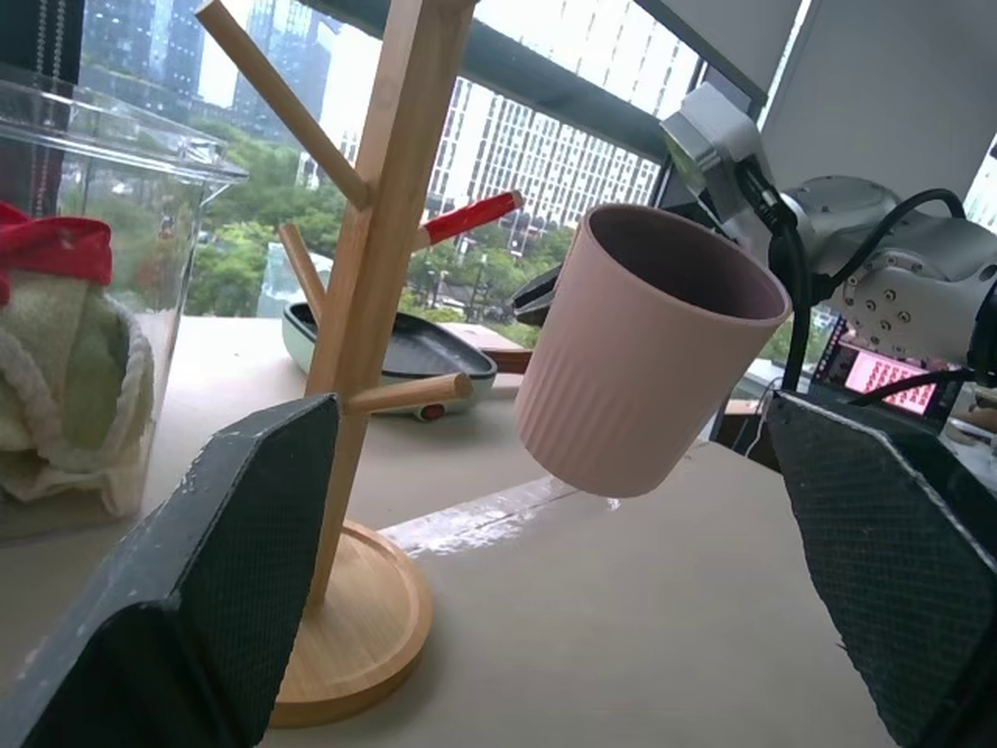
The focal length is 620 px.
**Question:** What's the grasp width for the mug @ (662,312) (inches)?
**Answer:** Roughly 2.9 inches.

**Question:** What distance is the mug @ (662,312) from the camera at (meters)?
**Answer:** That's 0.198 meters.

